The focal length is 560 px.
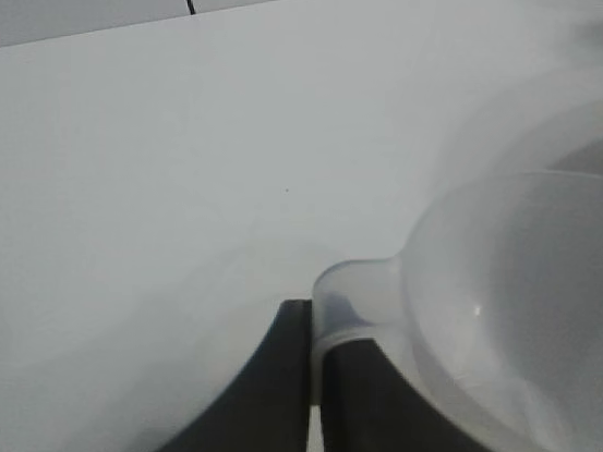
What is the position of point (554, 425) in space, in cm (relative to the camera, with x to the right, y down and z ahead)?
(8.1, 6.4, 18.0)

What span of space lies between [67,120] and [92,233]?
96 mm

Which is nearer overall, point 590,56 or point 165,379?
point 165,379

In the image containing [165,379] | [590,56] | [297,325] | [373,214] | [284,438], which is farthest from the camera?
[590,56]

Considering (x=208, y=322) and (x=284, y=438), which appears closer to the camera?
(x=284, y=438)

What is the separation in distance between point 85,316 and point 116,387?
37 mm

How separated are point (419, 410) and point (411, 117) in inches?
9.09

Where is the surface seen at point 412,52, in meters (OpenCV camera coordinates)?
(0.066, -0.103, 0.330)

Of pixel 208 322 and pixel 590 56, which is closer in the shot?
pixel 208 322

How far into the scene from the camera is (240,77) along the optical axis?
33.4 cm

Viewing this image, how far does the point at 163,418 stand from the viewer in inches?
7.88

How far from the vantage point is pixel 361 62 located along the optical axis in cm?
32.9

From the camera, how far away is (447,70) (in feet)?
1.029

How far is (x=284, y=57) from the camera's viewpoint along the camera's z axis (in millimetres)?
343

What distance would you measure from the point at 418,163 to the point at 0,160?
219mm

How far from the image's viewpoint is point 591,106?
10.87 inches

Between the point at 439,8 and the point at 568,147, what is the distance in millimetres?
151

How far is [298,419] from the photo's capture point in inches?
3.00

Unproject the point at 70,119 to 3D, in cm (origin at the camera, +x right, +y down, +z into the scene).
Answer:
(-13.1, -6.1, 32.5)

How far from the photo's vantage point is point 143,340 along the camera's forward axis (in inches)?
8.75

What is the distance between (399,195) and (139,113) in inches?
6.29

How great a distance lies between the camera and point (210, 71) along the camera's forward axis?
342 millimetres

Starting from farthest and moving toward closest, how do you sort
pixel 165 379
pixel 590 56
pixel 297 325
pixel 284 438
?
pixel 590 56 → pixel 165 379 → pixel 297 325 → pixel 284 438
